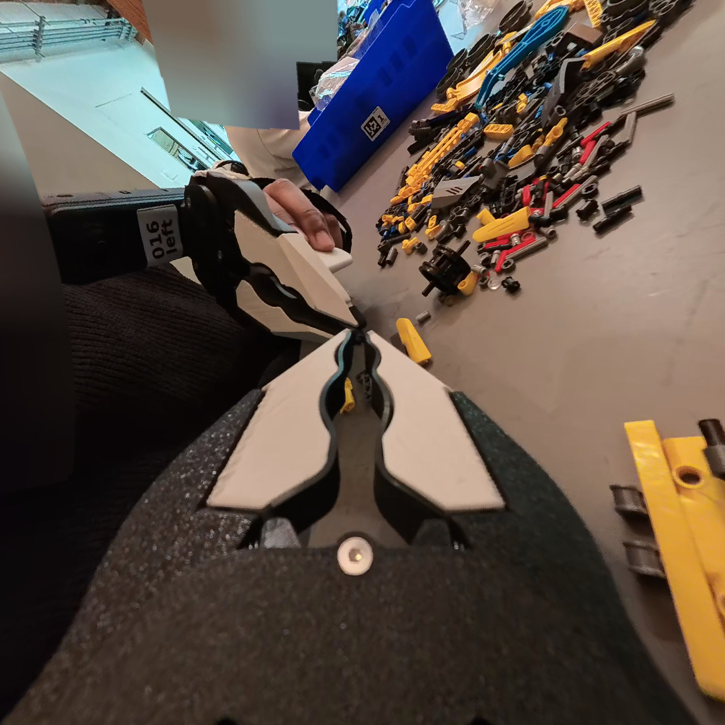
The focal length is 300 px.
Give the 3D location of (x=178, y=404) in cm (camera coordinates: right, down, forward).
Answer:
(-16.2, 3.7, 26.8)

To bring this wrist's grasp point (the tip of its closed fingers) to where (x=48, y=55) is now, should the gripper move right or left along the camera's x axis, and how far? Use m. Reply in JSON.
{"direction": "left", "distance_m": 3.291}

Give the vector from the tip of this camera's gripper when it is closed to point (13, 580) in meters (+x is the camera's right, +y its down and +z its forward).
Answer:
(-0.199, 0.139, 0.021)

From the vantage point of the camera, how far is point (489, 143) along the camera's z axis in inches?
11.06

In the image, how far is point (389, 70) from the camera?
44.7 centimetres

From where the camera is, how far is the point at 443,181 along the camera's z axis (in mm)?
272

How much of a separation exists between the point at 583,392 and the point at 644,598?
71mm

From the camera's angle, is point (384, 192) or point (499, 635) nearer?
point (499, 635)

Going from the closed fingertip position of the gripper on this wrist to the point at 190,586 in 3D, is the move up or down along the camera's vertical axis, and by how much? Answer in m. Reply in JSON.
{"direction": "down", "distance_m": 0.050}

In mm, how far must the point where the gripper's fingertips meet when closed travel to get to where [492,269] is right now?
111

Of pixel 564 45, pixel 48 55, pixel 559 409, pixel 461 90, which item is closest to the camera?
pixel 559 409

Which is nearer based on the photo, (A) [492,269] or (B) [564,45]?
(A) [492,269]

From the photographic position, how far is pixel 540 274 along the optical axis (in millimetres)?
175

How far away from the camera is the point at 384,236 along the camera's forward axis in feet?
1.107

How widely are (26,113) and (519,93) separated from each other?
4.409m

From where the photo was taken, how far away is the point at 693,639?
7.9cm

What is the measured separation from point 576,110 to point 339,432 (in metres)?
0.281

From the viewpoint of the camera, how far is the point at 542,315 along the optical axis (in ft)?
0.531

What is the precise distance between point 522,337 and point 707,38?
197 mm

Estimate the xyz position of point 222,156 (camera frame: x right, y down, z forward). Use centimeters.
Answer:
(-207.6, -305.1, 451.4)

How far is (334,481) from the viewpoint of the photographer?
0.240ft

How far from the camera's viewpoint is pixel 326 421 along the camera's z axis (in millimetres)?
86

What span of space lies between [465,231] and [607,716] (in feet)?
0.848

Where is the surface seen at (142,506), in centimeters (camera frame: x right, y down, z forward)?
(-4.6, 3.0, 6.4)

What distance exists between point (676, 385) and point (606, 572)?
96 mm

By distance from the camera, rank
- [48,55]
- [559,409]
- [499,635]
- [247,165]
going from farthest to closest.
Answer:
[48,55]
[247,165]
[559,409]
[499,635]

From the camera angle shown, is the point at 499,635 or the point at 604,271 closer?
the point at 499,635
